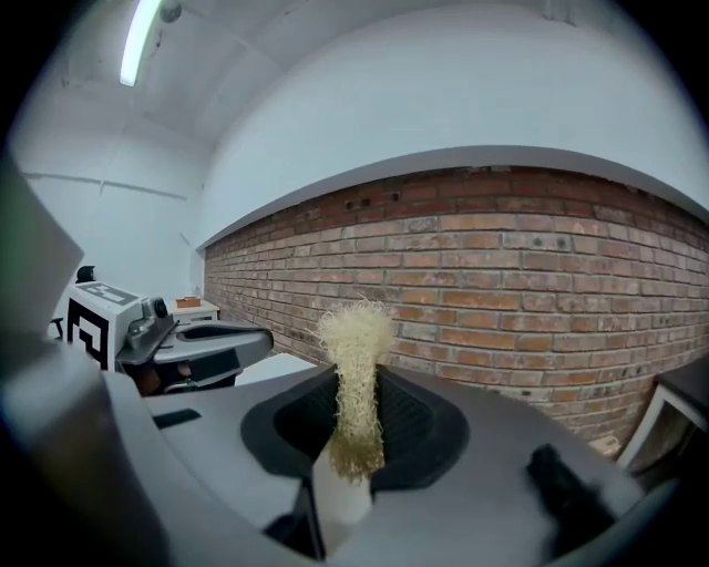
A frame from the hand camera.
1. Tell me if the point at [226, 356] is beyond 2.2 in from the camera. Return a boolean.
True
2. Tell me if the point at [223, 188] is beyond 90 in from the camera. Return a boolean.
False
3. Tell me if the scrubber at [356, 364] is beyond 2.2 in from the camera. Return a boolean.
True
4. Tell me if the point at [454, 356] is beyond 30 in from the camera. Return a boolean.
False
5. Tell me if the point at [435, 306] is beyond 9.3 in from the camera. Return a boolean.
True
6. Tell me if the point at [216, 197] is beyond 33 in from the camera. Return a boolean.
True
